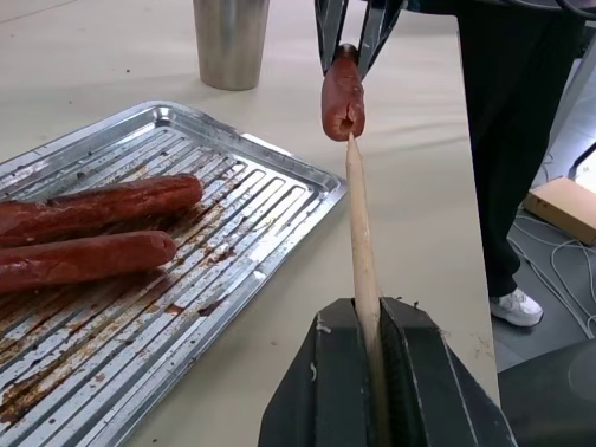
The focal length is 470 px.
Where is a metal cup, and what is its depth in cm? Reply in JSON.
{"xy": [231, 26], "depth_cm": 34.3}
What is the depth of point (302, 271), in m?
0.215
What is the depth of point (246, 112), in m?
0.336
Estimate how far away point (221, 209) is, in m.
0.240
